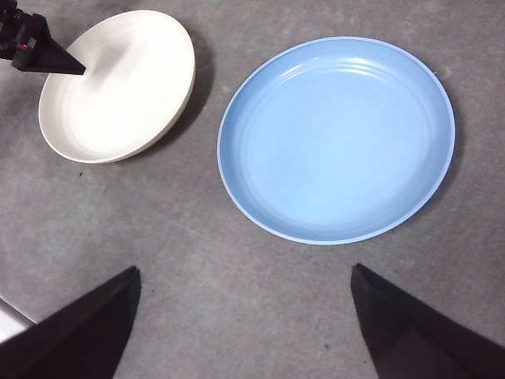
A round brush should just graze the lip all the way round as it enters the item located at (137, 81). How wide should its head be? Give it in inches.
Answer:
7.3 inches
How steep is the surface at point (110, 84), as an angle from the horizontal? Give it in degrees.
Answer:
3°
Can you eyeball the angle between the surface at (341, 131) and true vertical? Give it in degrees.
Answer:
88°
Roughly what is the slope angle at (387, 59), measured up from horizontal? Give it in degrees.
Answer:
44°
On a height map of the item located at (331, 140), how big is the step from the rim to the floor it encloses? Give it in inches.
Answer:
0.8 inches
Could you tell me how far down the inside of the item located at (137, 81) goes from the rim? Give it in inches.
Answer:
0.9 inches
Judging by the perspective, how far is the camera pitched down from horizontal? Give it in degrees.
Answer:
64°
